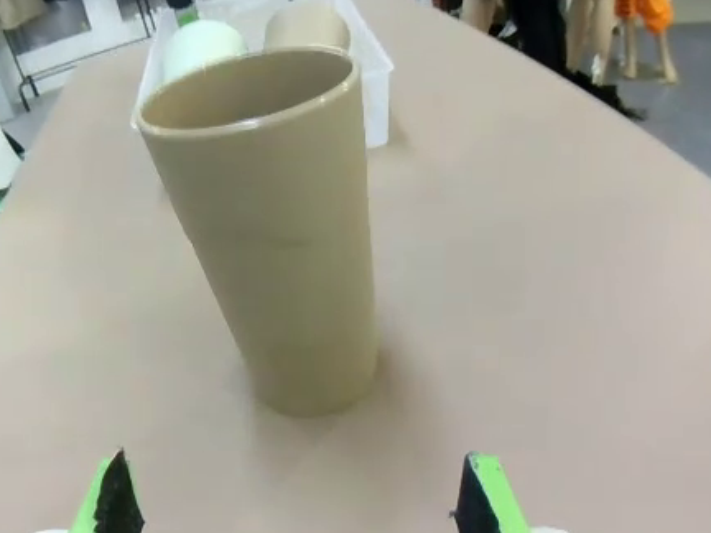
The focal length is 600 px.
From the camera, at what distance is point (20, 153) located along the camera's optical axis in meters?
0.974

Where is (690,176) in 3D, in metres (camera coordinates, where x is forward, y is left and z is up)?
(0.416, -0.264, 0.071)

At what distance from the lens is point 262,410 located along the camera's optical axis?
0.966ft

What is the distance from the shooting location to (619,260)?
1.150ft

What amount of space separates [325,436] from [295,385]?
0.030 m

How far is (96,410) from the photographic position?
30.6 centimetres

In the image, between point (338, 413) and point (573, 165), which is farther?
point (573, 165)

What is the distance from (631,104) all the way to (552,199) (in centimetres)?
245.8

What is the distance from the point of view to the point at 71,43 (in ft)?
12.156

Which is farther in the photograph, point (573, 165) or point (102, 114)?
point (102, 114)

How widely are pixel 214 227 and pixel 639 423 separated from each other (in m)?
0.212

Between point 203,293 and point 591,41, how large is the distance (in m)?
2.335

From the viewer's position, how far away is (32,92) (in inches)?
149.05

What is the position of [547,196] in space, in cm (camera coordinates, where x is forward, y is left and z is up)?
(41.6, -13.9, 5.1)

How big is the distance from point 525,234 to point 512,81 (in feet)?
0.896

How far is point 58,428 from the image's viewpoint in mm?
296

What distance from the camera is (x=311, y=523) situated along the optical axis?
240mm

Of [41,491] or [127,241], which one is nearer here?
[41,491]

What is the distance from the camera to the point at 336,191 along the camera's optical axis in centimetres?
21.4

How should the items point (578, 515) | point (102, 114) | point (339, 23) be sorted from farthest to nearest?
1. point (102, 114)
2. point (339, 23)
3. point (578, 515)

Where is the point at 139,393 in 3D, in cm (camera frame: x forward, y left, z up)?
(31.2, 12.0, -7.1)

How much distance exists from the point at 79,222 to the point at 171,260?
0.131 metres

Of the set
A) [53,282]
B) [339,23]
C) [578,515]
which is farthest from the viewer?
[339,23]
